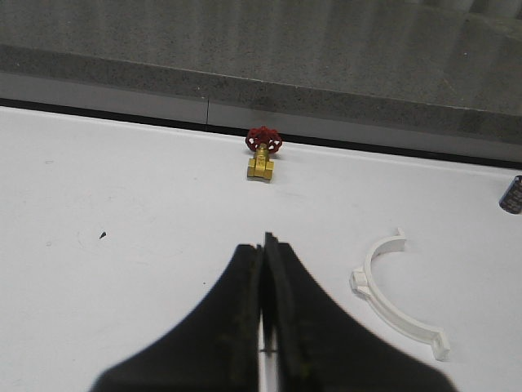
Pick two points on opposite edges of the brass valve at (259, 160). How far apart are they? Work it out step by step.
Real size ≈ 3.4 cm
Edge pixels: (248, 159), (274, 162)
Size in the image = √((274 - 248)² + (162 - 159)²) = 26 px
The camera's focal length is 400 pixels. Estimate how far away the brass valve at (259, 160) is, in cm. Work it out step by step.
Depth = focal length · real size / size in the image = 400 · 3.4 / 26 = 52.3 cm
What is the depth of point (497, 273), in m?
0.459
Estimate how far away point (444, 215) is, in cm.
52.8
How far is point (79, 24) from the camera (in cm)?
63.0
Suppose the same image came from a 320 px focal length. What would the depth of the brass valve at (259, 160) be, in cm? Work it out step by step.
Depth = focal length · real size / size in the image = 320 · 3.4 / 26 = 41.8 cm
